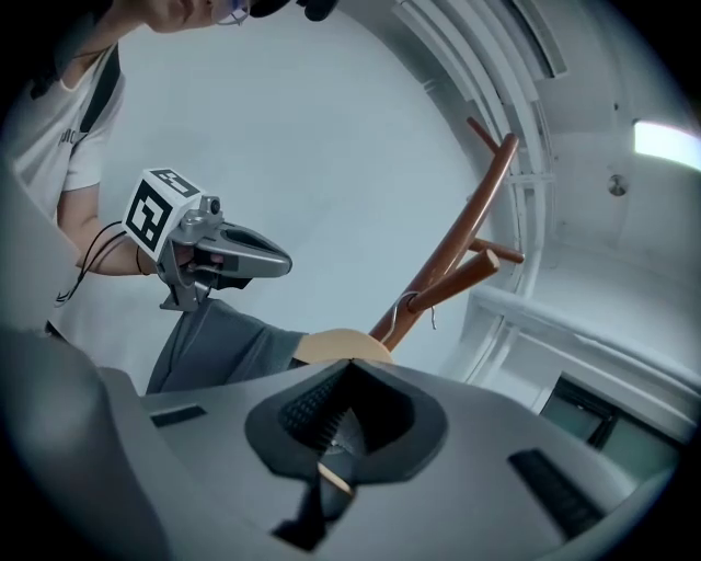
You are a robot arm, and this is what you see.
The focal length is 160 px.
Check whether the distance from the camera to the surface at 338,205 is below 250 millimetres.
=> Nope.
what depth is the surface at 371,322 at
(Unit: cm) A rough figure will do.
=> 78 centimetres.
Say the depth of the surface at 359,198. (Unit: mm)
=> 591 millimetres.
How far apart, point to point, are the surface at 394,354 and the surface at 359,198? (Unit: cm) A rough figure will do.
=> 87 centimetres.
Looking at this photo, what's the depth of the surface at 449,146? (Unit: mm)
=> 735 millimetres.
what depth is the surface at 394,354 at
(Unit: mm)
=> 930 millimetres.
